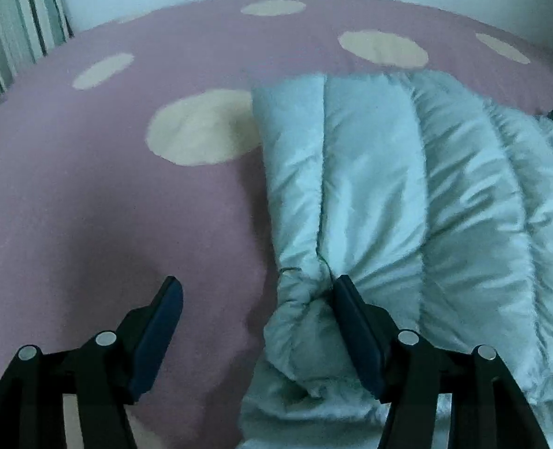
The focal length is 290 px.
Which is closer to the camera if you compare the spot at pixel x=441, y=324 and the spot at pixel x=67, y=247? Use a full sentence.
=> Of the spot at pixel x=441, y=324 and the spot at pixel x=67, y=247, the shallower in depth is the spot at pixel x=441, y=324.
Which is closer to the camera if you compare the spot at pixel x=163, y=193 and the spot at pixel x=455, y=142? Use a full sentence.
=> Of the spot at pixel x=163, y=193 and the spot at pixel x=455, y=142, the shallower in depth is the spot at pixel x=455, y=142.
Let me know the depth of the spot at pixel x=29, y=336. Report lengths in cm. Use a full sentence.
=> Seen from the camera, the spot at pixel x=29, y=336 lies at a depth of 12.2 cm.
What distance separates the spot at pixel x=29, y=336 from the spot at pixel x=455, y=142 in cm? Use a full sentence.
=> The spot at pixel x=455, y=142 lies at a distance from the spot at pixel x=29, y=336 of about 28.2 cm.
